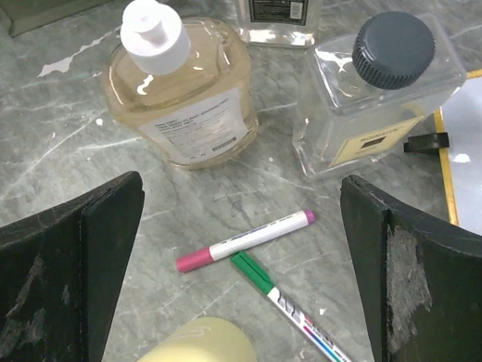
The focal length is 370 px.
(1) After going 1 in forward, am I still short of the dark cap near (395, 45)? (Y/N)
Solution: Y
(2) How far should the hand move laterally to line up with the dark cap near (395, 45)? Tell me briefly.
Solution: For the dark cap near (395, 45): 2.6 in to the right.
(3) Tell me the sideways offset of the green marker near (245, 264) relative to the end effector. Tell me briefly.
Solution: Something like 0.2 in to the left.
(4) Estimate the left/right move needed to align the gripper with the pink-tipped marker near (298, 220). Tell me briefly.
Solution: About 1.6 in to the right, I think.
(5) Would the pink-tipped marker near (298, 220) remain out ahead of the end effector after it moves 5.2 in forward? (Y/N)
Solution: N
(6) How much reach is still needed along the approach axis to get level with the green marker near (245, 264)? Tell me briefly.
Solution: About 1.1 in along the axis.
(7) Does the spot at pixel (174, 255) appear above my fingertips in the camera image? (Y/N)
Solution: N.
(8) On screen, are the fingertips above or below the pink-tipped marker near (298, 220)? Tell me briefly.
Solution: The fingertips appear above the pink-tipped marker near (298, 220) in the image.
